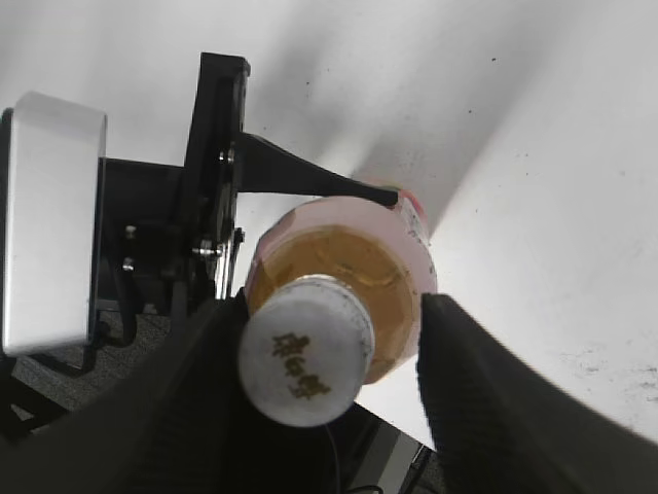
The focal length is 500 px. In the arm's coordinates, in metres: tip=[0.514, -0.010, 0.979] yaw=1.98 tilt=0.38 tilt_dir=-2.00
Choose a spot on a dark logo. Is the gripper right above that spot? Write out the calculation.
Dark logo: at (307, 386)
Spot straight below the gripper: (326, 333)
Error right in the picture ~ 0.000 m
Error up in the picture ~ -0.005 m
Picture right, in the arm's axes = (cos(yaw), sin(yaw)) = (cos(1.98), sin(1.98)) = (-0.398, 0.917)
Picture up, in the arm's axes = (-sin(yaw), cos(yaw)) = (-0.917, -0.398)
Move = error right * picture right + error up * picture up = 0.000 * (-0.398, 0.917) + (-0.005) * (-0.917, -0.398) = (0.005, 0.002) m
Target = tip + move = (0.514, -0.010) + (0.005, 0.002) = (0.519, -0.008) m
Distance to move = sqrt(0.005**2 + 0.002**2) = 0.005 m
Lined up (within 0.02 m)? 0.005 < 0.02, so yes
